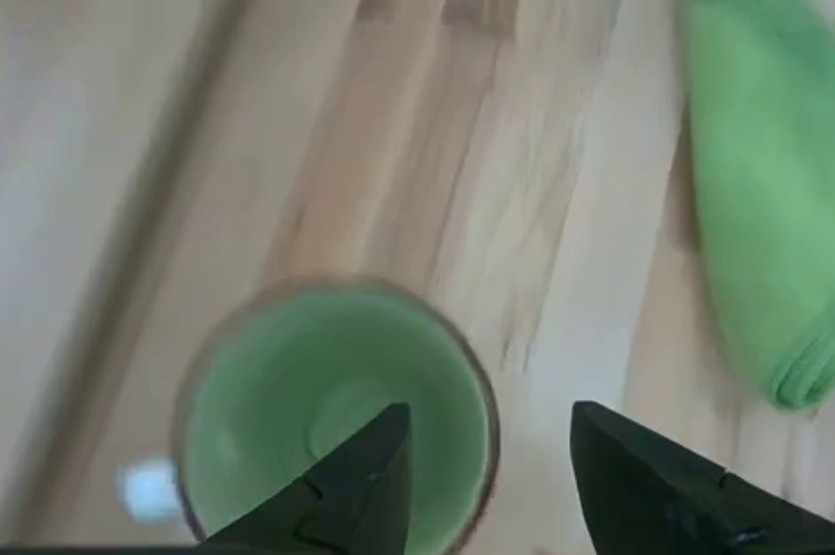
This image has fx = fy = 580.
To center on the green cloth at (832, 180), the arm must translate right.
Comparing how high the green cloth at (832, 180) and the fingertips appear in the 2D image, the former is higher.
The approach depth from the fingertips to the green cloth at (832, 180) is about 16.2 centimeters.
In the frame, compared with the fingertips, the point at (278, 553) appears lower.
